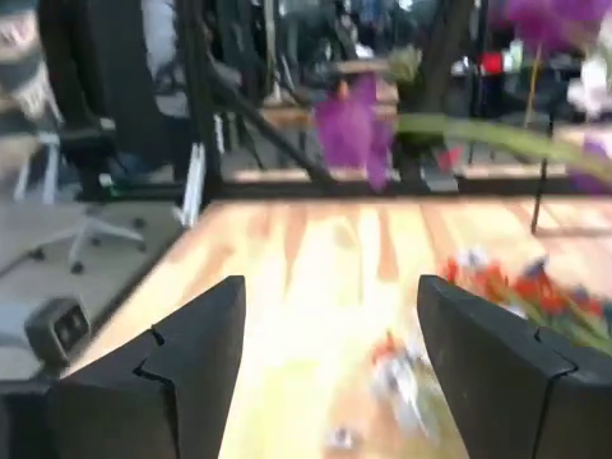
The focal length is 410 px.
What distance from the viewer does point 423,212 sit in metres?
0.685

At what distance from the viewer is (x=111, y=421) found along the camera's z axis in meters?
0.045

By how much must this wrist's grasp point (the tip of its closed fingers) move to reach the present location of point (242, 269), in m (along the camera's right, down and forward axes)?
(-0.092, 0.034, 0.430)

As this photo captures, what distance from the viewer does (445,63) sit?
0.608 metres

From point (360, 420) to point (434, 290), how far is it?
256 millimetres

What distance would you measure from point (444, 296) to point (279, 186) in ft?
2.313

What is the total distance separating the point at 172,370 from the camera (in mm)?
61

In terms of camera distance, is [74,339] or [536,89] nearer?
[74,339]

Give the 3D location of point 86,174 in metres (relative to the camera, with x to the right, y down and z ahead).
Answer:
(-0.426, -0.108, 0.793)

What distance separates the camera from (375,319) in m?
0.429

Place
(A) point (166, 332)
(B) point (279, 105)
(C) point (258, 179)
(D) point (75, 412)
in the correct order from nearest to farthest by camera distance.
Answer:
1. (D) point (75, 412)
2. (A) point (166, 332)
3. (C) point (258, 179)
4. (B) point (279, 105)

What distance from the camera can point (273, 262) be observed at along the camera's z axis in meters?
0.553

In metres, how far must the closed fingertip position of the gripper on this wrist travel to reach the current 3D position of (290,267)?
0.429

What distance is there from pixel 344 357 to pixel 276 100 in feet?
5.889

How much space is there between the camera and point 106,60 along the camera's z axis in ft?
10.913

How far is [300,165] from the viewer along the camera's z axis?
73.8 centimetres

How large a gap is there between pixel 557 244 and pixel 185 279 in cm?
49.4

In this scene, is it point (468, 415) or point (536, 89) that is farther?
point (536, 89)

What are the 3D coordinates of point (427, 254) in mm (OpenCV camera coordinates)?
(161, 33, 551)

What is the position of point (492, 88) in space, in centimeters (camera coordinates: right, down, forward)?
(191.7, -144.8, 422.7)

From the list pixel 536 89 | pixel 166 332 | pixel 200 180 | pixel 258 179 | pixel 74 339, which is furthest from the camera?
pixel 536 89

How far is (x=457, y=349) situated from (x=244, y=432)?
270mm

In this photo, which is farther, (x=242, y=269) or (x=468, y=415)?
(x=242, y=269)

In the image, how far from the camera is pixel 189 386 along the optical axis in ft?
0.218

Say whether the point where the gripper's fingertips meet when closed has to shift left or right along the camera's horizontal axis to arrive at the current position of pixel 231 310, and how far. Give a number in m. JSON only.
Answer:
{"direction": "left", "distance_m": 0.025}

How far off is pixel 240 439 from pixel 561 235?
0.513 meters

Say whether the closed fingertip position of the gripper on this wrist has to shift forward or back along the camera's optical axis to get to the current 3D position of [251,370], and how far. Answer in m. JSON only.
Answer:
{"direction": "forward", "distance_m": 0.260}
